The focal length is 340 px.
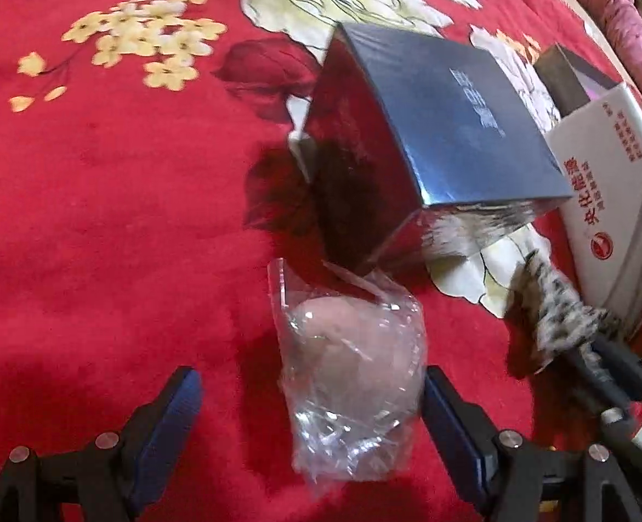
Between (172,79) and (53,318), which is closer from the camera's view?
(53,318)

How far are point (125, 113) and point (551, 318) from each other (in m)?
0.213

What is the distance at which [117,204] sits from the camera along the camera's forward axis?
0.109 m

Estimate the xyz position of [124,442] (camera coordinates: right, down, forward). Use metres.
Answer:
(-0.049, 0.044, 0.064)

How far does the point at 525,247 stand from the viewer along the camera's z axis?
6.46 inches

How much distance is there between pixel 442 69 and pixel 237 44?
10.6cm

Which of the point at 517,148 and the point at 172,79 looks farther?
the point at 172,79

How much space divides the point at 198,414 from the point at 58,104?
0.493 feet

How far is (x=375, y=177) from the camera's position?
93mm

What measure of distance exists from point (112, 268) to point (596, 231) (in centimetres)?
24.3

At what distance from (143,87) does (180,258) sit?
0.085 meters

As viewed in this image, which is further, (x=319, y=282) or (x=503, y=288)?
(x=503, y=288)

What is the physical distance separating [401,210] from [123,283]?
0.095 metres

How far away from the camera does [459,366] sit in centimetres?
13.6

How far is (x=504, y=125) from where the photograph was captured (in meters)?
0.095

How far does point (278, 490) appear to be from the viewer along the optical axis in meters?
0.100

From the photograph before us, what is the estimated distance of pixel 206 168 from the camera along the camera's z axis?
0.125m

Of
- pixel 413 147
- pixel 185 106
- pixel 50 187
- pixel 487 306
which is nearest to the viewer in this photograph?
pixel 413 147

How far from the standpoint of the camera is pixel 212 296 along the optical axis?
0.115 m

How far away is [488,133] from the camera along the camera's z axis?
9.1 cm

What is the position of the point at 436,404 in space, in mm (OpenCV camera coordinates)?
(35, 43, 91)

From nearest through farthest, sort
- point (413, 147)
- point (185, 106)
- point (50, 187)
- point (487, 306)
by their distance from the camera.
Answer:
point (413, 147) < point (50, 187) < point (185, 106) < point (487, 306)

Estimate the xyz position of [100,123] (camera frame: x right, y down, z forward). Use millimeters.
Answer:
(-93, -61, 113)
